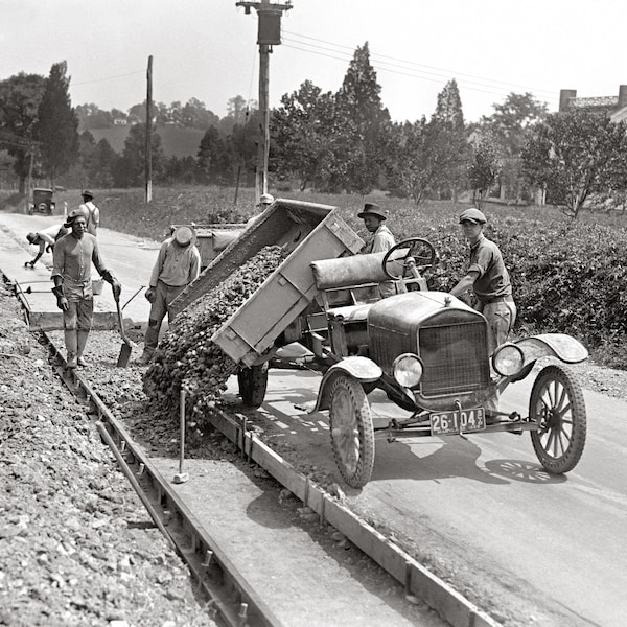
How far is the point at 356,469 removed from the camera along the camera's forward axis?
6.59m

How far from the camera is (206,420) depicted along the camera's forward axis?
334 inches

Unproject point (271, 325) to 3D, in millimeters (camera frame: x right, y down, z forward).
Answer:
(-402, 114, 7949)

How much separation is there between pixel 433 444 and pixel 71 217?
554 centimetres

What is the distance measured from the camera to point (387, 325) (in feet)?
23.9

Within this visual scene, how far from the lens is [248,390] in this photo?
9.03 metres

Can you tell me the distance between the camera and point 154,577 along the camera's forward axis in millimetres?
5012

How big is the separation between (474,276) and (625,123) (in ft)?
103

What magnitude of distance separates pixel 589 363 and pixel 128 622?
994 centimetres

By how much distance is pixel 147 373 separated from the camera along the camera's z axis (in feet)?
29.7

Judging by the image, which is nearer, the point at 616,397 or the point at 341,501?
the point at 341,501

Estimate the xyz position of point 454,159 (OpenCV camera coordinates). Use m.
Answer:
(9.28, -10.17, 55.28)

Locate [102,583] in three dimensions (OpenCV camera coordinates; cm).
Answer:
(-117, 150, 464)

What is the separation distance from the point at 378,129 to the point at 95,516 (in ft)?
211

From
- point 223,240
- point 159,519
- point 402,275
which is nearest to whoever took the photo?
point 159,519

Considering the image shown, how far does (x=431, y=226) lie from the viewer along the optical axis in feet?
71.9

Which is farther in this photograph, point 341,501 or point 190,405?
point 190,405

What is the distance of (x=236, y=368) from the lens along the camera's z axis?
26.5ft

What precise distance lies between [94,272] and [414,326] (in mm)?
15501

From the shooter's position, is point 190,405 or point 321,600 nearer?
point 321,600

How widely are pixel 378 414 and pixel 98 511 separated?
3819 mm

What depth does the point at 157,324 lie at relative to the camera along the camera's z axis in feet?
36.9

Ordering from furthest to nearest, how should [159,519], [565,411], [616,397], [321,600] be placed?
[616,397] > [565,411] > [159,519] > [321,600]
